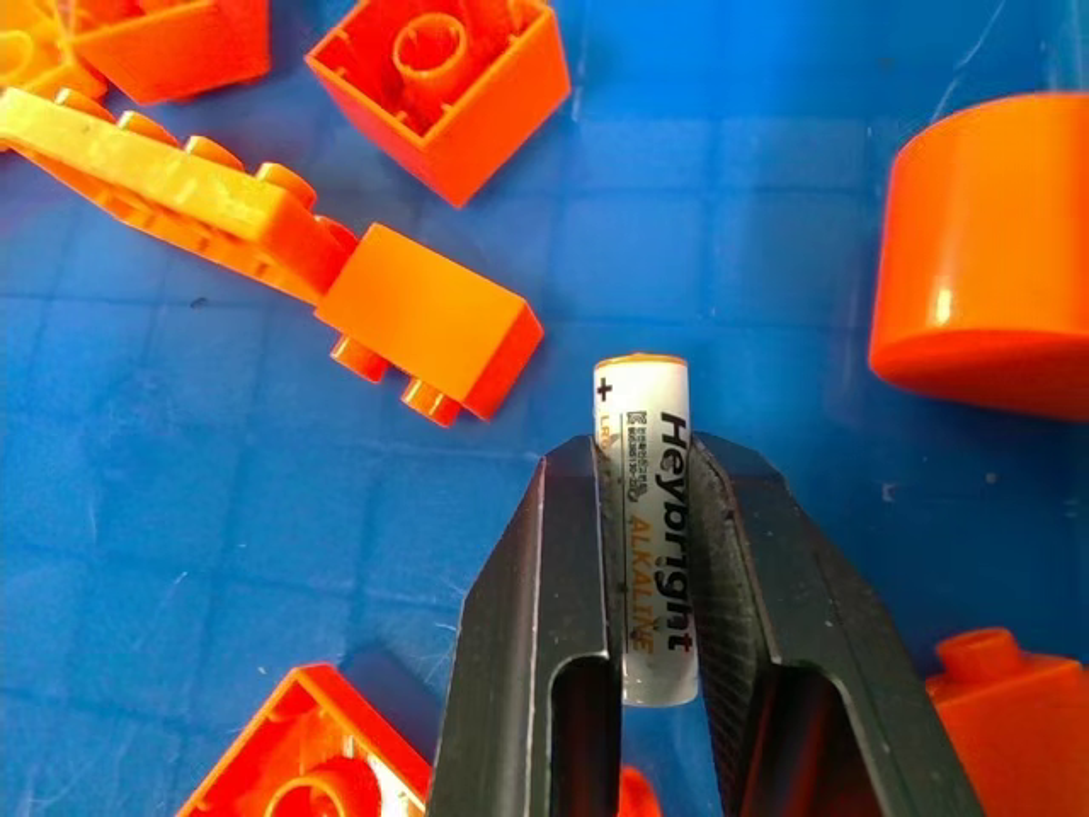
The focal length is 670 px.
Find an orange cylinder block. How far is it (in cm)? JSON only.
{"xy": [986, 273], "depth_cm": 8.0}
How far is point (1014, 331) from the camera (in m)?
0.077
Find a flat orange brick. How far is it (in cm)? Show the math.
Position in the image: (426, 324)
Endpoints: (341, 275), (515, 382)
Size in pixels = sqrt((515 - 341)^2 + (382 - 275)^2) = 204 px
True size: about 3.7 cm
Distance = focal length * true size / size in pixels = 670 * 3.7 / 204 = 12.2 cm
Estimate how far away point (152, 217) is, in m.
0.138
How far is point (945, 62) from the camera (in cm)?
12.0
